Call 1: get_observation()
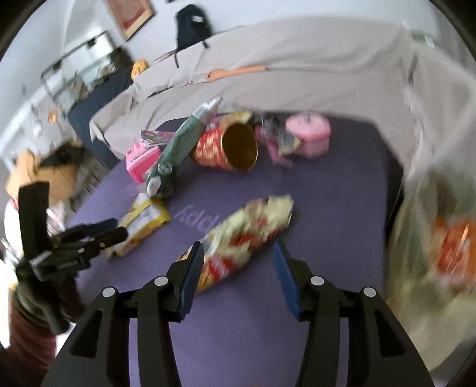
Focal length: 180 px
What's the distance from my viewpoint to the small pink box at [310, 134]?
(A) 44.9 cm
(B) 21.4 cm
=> B
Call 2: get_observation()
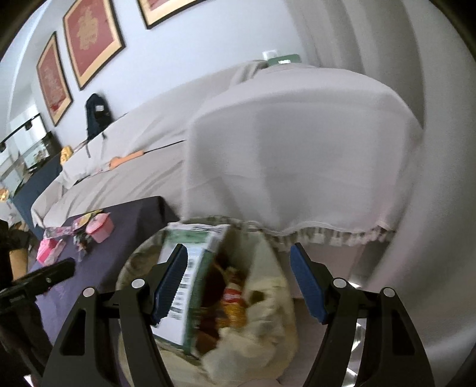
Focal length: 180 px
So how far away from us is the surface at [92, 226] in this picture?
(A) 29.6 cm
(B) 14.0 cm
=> A
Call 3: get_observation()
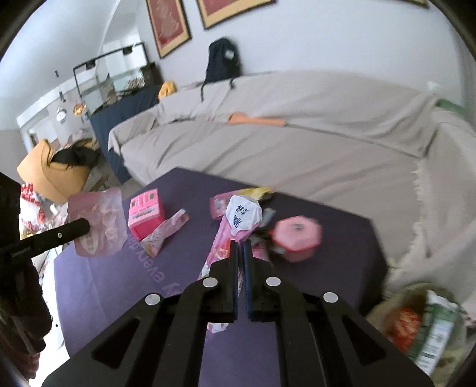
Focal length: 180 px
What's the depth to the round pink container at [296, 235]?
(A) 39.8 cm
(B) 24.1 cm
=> B
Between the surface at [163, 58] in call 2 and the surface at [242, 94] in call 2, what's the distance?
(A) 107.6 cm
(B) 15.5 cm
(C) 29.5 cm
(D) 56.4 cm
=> A
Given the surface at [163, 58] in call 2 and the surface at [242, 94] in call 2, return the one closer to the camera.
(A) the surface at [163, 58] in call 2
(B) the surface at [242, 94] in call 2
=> B
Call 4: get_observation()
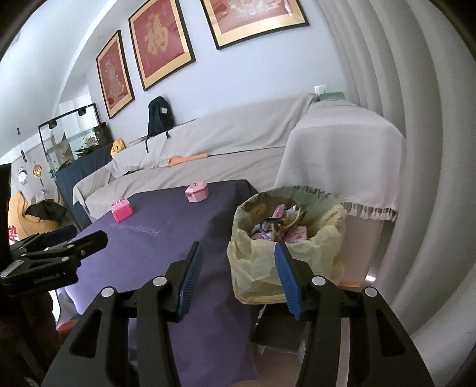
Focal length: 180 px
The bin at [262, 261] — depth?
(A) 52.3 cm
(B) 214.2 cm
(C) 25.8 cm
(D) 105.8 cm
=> C
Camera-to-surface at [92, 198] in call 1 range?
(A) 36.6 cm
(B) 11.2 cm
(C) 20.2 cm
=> A
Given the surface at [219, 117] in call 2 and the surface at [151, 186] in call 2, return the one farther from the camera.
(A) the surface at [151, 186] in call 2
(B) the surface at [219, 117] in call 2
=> A
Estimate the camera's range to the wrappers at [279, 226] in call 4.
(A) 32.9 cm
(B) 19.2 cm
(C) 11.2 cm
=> A
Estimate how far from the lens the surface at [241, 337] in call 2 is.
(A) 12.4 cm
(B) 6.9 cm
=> A
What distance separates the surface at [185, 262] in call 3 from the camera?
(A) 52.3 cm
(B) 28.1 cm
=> B
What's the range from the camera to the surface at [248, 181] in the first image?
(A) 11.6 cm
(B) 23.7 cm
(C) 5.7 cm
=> B
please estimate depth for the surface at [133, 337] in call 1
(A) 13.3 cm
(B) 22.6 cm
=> A
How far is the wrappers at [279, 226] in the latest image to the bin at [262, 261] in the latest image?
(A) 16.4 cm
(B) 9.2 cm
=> B
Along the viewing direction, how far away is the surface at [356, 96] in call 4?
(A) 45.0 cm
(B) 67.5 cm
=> B
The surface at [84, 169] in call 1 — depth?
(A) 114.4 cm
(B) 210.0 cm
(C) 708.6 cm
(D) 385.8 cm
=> B
